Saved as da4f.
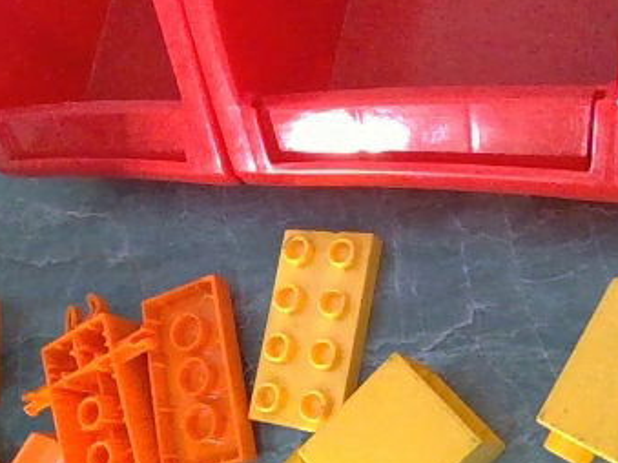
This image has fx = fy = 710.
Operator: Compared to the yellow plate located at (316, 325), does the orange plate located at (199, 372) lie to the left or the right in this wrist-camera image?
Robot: left
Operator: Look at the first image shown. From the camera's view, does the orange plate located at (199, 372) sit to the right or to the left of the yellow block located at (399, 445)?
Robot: left
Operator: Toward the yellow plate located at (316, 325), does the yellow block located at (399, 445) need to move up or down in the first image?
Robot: up
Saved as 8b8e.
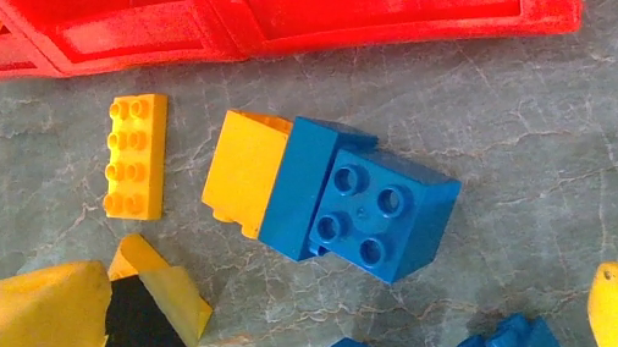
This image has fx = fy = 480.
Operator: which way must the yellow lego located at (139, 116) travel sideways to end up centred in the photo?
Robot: right
